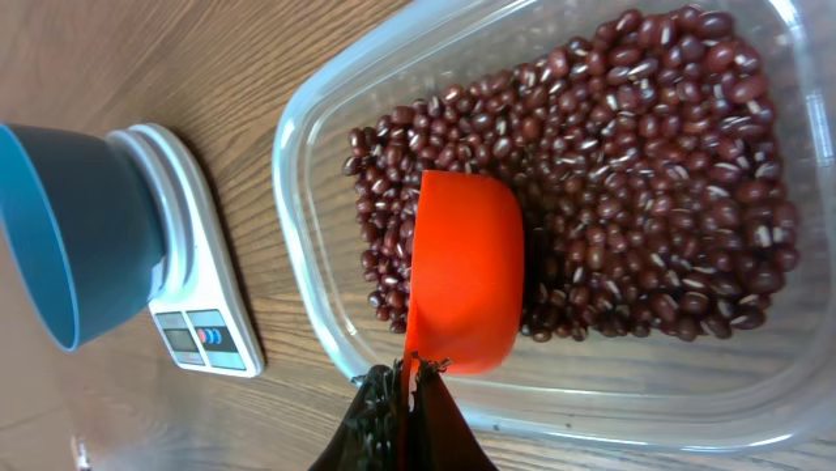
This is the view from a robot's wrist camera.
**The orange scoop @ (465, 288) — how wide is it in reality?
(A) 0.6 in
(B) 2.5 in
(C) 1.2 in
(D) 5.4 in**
C

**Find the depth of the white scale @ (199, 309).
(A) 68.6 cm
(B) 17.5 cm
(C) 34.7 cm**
C

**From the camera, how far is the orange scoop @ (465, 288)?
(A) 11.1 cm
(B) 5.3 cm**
A

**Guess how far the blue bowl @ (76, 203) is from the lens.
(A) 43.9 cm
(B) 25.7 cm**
B

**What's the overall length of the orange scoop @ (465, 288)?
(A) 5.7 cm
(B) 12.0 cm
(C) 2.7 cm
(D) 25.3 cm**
A

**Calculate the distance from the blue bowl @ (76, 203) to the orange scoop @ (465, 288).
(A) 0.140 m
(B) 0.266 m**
B

